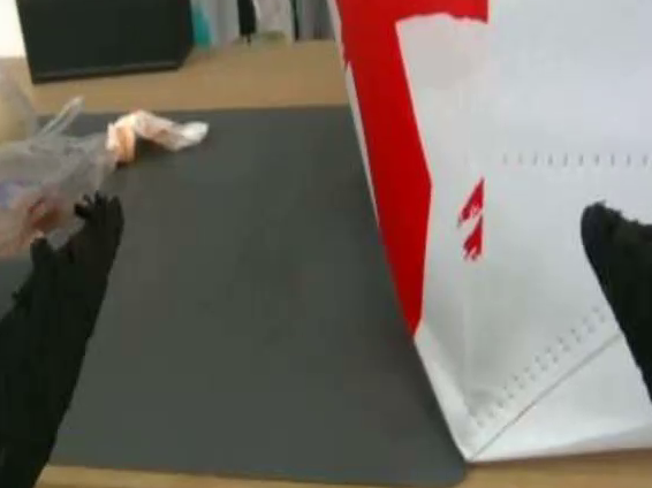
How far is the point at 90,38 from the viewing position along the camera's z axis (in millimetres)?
717

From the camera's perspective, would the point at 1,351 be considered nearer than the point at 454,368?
Yes

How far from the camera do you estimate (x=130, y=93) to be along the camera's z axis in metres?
0.668

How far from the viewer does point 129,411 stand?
0.913 feet

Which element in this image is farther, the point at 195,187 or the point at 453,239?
the point at 195,187

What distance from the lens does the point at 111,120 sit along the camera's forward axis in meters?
0.583

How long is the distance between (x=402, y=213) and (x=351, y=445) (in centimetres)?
8.3

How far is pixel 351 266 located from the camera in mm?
367

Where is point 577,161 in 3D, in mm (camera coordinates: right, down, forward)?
(87, -22, 196)

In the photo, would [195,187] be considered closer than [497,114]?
No

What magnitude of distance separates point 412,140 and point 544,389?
9.0 cm

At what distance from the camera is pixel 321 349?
308mm

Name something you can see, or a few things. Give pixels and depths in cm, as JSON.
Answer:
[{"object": "bag", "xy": [629, 91], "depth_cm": 18.7}]

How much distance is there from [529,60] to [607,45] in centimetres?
2.4

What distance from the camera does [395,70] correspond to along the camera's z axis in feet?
0.720

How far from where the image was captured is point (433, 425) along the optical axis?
0.264m

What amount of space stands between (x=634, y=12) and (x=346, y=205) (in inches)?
10.47

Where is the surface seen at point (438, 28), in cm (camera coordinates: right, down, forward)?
(4.0, -5.8, 19.9)
